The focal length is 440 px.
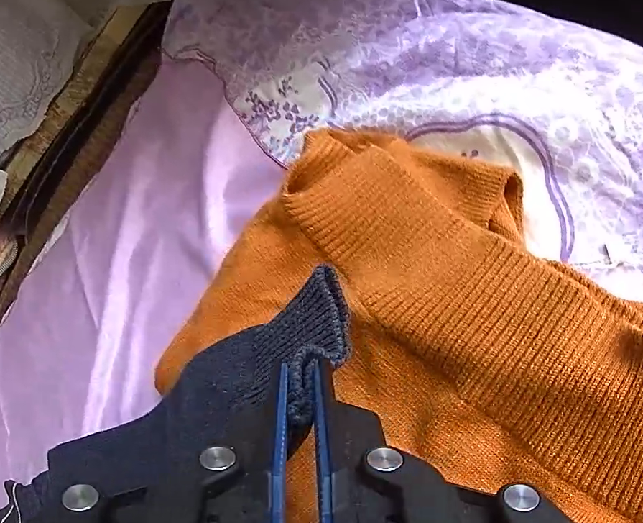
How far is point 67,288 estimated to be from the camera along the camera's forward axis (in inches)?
16.00

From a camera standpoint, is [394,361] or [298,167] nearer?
[394,361]

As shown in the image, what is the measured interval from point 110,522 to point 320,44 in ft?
1.04

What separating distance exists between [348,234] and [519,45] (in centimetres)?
12.9

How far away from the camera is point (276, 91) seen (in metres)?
0.32

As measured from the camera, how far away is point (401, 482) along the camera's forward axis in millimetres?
72

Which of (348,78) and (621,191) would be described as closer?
(621,191)

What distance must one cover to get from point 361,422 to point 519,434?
64mm

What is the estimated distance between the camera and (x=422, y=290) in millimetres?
161

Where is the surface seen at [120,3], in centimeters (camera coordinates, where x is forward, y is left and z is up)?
(51.6, 28.8, 37.7)

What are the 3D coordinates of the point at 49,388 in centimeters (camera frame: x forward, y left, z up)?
(38.1, 28.0, -13.2)

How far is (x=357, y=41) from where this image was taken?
27.8cm

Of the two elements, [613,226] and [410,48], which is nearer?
[613,226]

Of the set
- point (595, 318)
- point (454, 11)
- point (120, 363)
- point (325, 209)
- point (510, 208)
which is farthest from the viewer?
point (120, 363)

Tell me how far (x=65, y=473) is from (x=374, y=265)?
24.4cm

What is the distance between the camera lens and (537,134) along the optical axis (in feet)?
0.55

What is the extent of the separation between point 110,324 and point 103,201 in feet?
0.52

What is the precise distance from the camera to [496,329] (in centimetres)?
13.6

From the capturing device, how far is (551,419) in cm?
11.7

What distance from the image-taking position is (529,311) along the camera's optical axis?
131 mm

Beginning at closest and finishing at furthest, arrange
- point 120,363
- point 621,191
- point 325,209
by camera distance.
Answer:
point 621,191 < point 325,209 < point 120,363

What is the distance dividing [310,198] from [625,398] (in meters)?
0.16

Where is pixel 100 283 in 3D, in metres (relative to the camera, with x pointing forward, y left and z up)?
(0.372, 0.204, -0.020)
